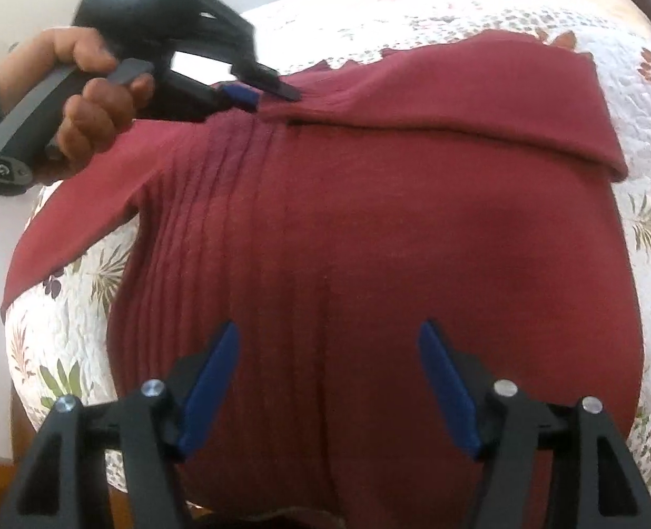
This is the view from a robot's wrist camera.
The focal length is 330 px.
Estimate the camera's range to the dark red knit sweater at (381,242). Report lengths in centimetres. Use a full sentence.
The depth of the dark red knit sweater at (381,242) is 21.6 cm.
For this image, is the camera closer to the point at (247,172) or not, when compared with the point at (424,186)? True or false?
False.
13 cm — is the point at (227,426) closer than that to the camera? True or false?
False.
